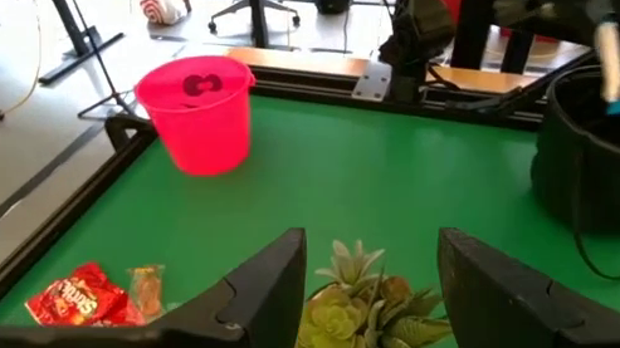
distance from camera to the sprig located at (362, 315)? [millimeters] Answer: 315
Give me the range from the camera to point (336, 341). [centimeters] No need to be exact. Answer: 30
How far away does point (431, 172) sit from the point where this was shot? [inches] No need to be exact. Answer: 21
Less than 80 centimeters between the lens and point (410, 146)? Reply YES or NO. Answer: YES
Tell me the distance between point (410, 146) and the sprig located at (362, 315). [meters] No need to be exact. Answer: 0.33
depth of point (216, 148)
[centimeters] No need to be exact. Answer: 53
